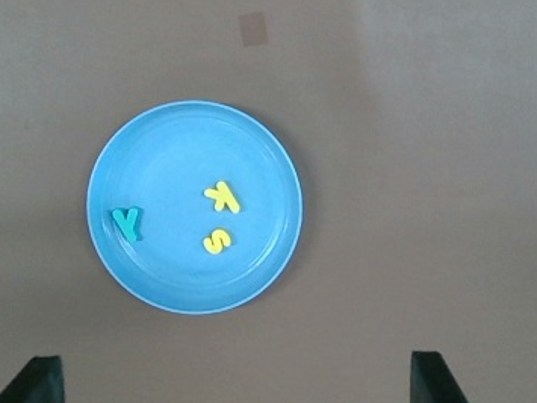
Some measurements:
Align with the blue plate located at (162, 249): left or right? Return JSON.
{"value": "left"}
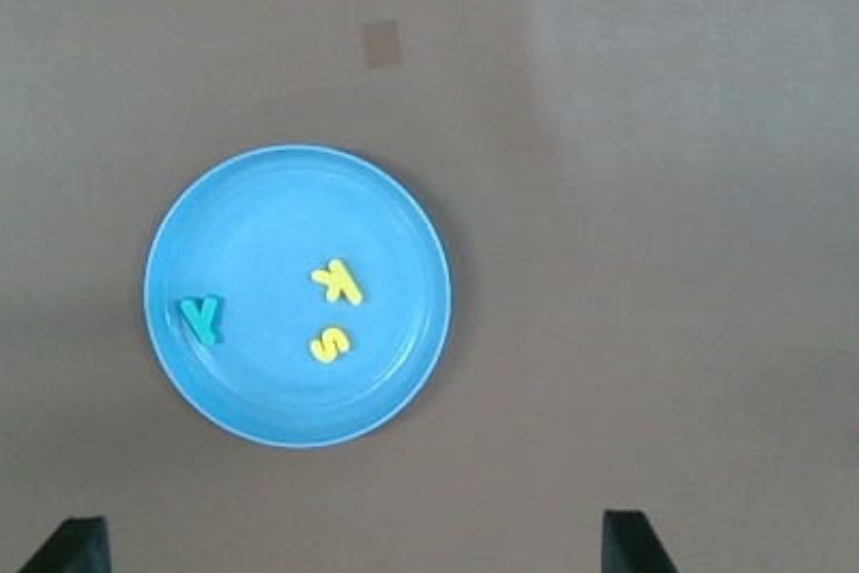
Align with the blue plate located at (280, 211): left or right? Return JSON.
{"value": "left"}
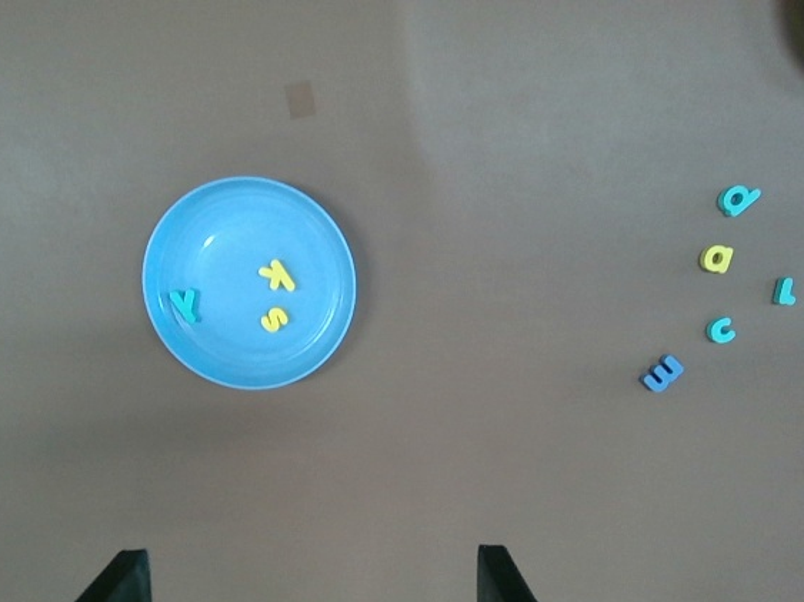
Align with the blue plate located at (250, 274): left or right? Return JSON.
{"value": "left"}
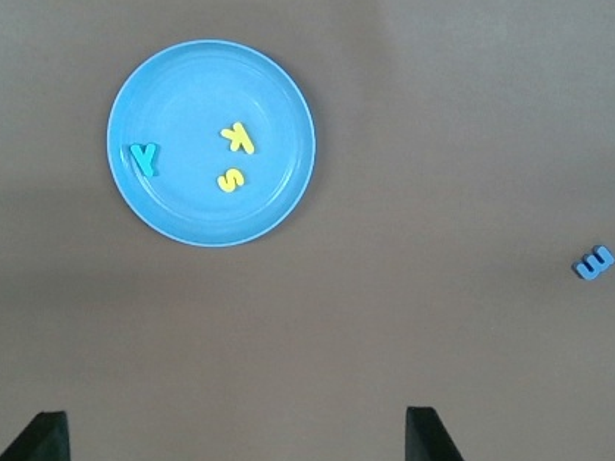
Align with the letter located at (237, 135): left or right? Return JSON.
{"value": "left"}
